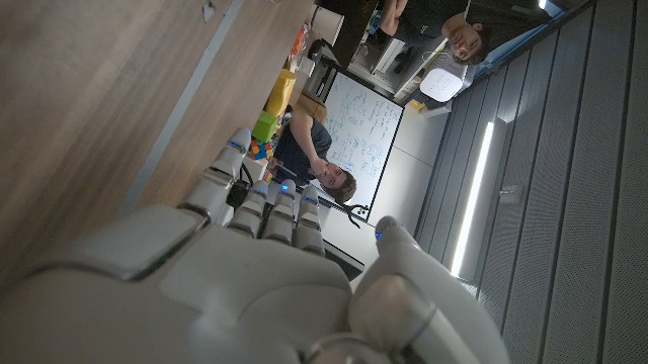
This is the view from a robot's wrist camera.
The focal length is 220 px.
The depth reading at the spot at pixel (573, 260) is 3.6 feet.
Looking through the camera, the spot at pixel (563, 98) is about 4.8 feet away.
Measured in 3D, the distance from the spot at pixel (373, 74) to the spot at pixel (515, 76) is 3.9 feet.
